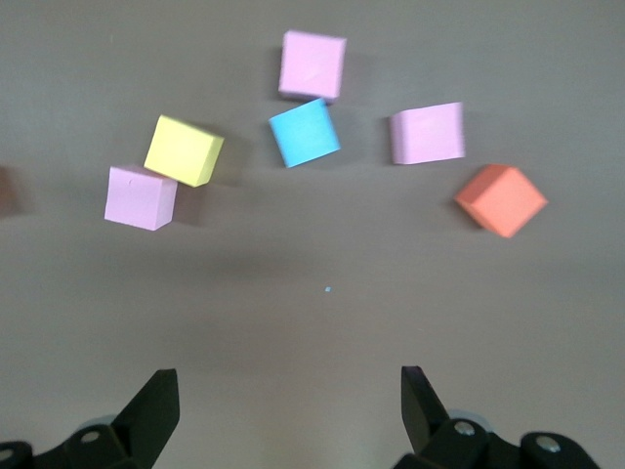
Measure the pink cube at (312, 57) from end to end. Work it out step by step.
Real size ≈ 6.5 cm
Endpoints: (307, 98), (315, 34)
Size in the image = √((315 - 307)² + (98 - 34)²) = 64 px
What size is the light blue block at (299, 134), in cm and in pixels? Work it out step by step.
Real size ≈ 6.3 cm
Endpoints: (278, 143), (331, 123)
Size in the image = √((331 - 278)² + (143 - 123)²) = 57 px
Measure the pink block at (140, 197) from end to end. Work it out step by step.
Real size ≈ 6.8 cm
Endpoints: (136, 226), (144, 169)
Size in the image = √((144 - 136)² + (226 - 169)²) = 58 px
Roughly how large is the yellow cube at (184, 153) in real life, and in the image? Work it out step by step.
Real size ≈ 7.3 cm
Endpoints: (151, 141), (214, 164)
Size in the image = √((214 - 151)² + (164 - 141)²) = 67 px
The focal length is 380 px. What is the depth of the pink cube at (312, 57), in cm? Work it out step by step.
Depth = focal length · real size / size in the image = 380 · 6.5 / 64 = 38.6 cm
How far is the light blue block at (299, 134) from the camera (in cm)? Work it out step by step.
Depth = focal length · real size / size in the image = 380 · 6.3 / 57 = 42.0 cm
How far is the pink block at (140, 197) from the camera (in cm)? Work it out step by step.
Depth = focal length · real size / size in the image = 380 · 6.8 / 58 = 44.6 cm
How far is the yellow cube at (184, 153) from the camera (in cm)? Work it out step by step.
Depth = focal length · real size / size in the image = 380 · 7.3 / 67 = 41.4 cm
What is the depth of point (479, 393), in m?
0.560
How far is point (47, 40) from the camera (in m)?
0.451
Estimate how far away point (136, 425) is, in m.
0.114
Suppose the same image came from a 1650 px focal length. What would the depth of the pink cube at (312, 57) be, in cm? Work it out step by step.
Depth = focal length · real size / size in the image = 1650 · 6.5 / 64 = 167.6 cm
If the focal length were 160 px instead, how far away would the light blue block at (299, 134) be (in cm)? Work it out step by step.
Depth = focal length · real size / size in the image = 160 · 6.3 / 57 = 17.7 cm
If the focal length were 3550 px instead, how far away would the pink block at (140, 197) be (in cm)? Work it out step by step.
Depth = focal length · real size / size in the image = 3550 · 6.8 / 58 = 416.2 cm
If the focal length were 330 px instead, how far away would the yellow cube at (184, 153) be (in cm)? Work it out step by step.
Depth = focal length · real size / size in the image = 330 · 7.3 / 67 = 36.0 cm
